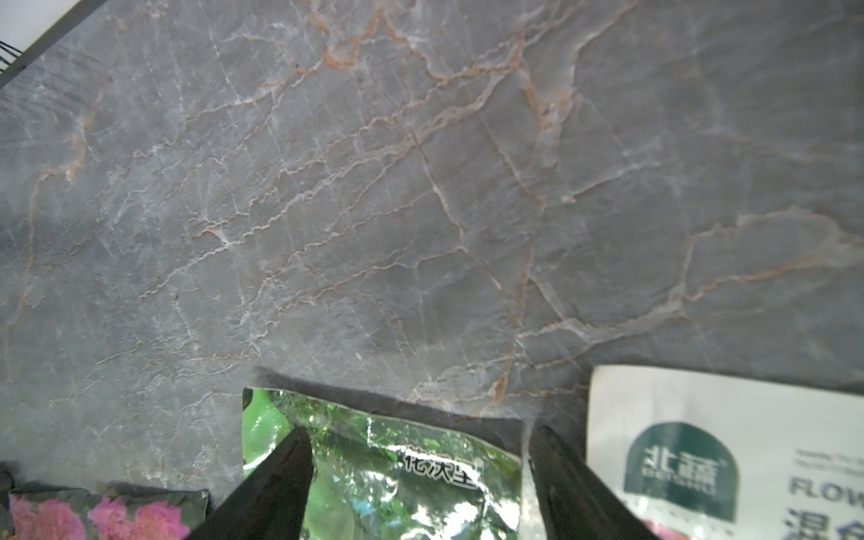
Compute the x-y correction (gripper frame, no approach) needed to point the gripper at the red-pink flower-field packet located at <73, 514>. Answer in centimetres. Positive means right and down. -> [-23, 13]
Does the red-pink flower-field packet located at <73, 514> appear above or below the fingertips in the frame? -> Below
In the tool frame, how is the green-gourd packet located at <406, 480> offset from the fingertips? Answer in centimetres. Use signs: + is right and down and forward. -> [-1, 3, 1]
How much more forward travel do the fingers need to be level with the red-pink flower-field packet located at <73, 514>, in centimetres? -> 5
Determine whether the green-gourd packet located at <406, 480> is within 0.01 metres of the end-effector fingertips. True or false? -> False
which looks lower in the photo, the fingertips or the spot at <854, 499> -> The spot at <854, 499>
